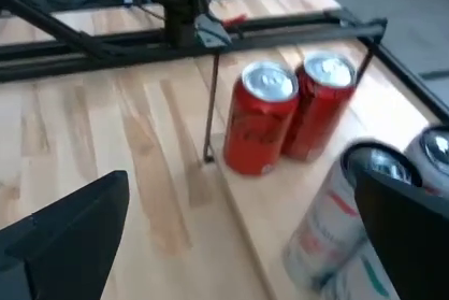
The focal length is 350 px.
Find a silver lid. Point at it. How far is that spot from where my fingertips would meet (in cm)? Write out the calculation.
Where the fingertips would meet: at (249, 189), depth ≈ 10.9 cm
Silver lid: at (270, 82), depth ≈ 32.8 cm
Ahead = object depth - fingertip depth = 32.8 - 10.9 = 21.9 cm
Right of the fingertips ≈ 4.1 cm
Down from the fingertips ≈ -6.3 cm
Straight-line distance = √(ahead² + right² + down²) = √(21.9² + 4.1² + (-6.3)²) = 23.2 cm
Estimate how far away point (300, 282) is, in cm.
32.3
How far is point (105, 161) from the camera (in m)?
0.455
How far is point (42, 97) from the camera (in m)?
0.522
